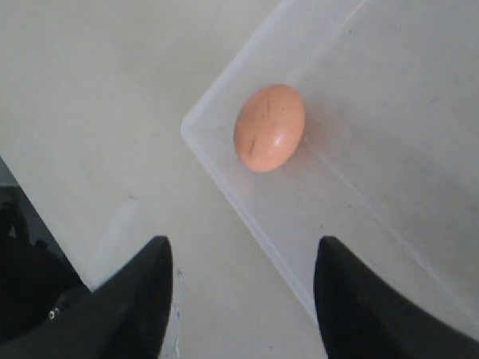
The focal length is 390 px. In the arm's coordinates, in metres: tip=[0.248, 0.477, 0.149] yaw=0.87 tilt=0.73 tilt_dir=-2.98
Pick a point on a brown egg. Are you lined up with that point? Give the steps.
Brown egg: at (268, 129)
Spot straight below the gripper: (372, 232)
Error right in the picture ≈ -0.046 m
Error up in the picture ≈ 0.059 m
Picture right, in the arm's axes = (cos(yaw), sin(yaw)) = (cos(0.87), sin(0.87)) = (0.645, 0.764)
Picture up, in the arm's axes = (-sin(yaw), cos(yaw)) = (-0.764, 0.645)
Move = error right · picture right + error up · picture up = -0.046 · (0.645, 0.764) + 0.059 · (-0.764, 0.645) = (-0.075, 0.003) m
Goal = tip + move = (0.248, 0.477) + (-0.075, 0.003) = (0.173, 0.480) m
Length of the move = √((-0.075)² + 0.003²) = 0.075 m
Lined up (within 0.02 m)? 0.075 ≥ 0.02, so no
